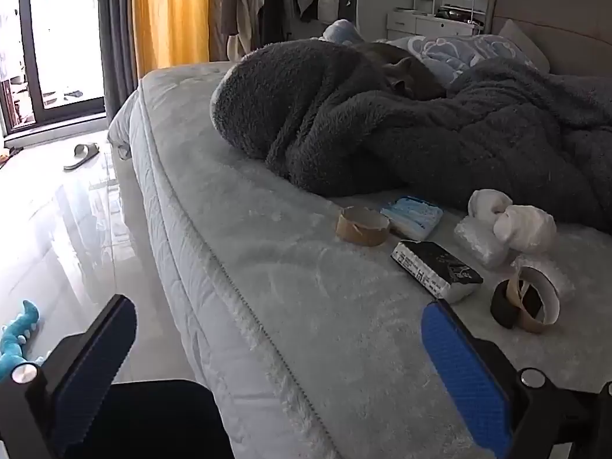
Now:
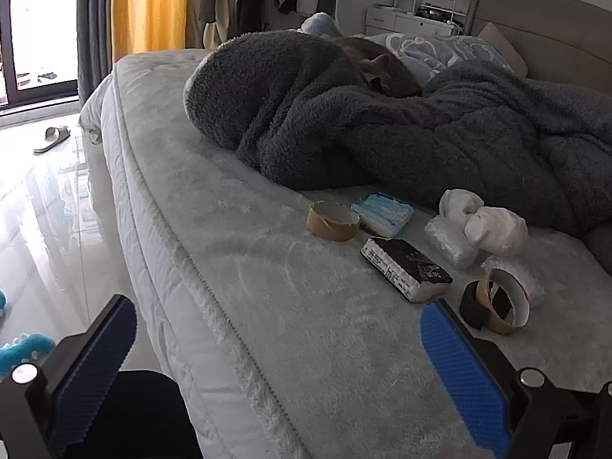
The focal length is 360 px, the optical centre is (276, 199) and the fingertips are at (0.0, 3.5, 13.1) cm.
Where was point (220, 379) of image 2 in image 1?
[253, 386]
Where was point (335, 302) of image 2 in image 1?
[366, 306]
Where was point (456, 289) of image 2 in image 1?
[486, 289]
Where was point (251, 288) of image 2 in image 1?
[283, 295]
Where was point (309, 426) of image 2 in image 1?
[341, 428]
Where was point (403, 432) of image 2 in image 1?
[434, 432]
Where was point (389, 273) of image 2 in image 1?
[420, 275]
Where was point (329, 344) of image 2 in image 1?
[361, 348]
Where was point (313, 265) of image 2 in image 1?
[344, 270]
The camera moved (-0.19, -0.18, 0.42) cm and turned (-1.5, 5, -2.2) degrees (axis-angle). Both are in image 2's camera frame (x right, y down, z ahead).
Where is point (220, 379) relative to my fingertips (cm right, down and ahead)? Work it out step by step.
In image 1: (253, 386)
Lens distortion: too large to triangulate
Estimated depth ≈ 23.3 cm
Right of the camera ≈ -4.0 cm
Down from the camera ≈ 13.0 cm
Offset = (right, down, depth) - fingertips = (-4.0, 13.0, 23.3) - (0.0, 3.5, 13.1) = (-4.0, 9.5, 10.2) cm
If I closed now, would that point be between the fingertips? no
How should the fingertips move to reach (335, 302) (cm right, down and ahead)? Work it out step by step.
In image 1: (366, 306)
Lens distortion: small
Corrected for the turn = (366, 306) rotated by (1.5, -5, 2.2) degrees = (329, 297)
Parallax in x = 329 - 335 = -6 px, too small to triangulate
Estimated depth ≈ 26.9 cm
Right of the camera ≈ 4.6 cm
Down from the camera ≈ 8.0 cm
Offset = (right, down, depth) - fingertips = (4.6, 8.0, 26.9) - (0.0, 3.5, 13.1) = (4.6, 4.5, 13.8) cm
If I closed now, would that point be between the fingertips? no
